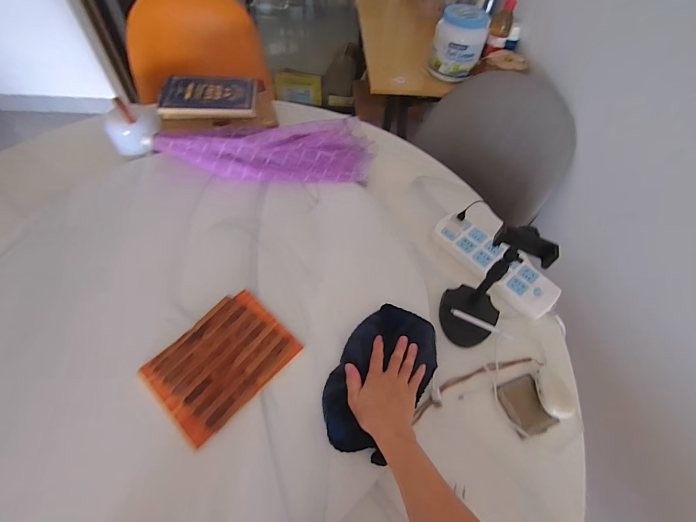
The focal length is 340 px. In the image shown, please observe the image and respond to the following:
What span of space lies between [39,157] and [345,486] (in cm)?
94.0

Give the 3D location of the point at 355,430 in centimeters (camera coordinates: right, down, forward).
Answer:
(1.1, 23.6, 46.8)

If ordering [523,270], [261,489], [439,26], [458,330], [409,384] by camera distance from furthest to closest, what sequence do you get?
[439,26] > [523,270] > [458,330] > [409,384] > [261,489]

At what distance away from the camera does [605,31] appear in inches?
34.57

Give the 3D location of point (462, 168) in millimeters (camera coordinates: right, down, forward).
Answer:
(349, -283, 1023)

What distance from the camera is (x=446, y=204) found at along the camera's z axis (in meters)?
0.791

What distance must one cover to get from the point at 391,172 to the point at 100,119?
27.51 inches

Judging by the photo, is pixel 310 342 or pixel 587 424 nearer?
pixel 310 342

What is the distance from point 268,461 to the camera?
462 mm

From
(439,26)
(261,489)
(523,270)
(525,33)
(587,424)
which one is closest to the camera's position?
(261,489)

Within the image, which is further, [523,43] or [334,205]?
[523,43]

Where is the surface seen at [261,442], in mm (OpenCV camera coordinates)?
(-121, 255, 473)

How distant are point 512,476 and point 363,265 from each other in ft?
1.309

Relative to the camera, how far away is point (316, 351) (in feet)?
1.790

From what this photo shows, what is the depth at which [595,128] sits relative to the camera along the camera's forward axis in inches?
35.81

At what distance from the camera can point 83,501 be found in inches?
18.01

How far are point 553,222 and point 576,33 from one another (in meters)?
0.530

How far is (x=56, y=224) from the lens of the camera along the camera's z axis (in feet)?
2.195

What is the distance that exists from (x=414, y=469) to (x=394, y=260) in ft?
1.193

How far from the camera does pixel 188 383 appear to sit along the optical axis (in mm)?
490

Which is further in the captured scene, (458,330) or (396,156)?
(396,156)

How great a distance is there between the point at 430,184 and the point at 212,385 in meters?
0.655

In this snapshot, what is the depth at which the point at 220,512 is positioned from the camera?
428 mm
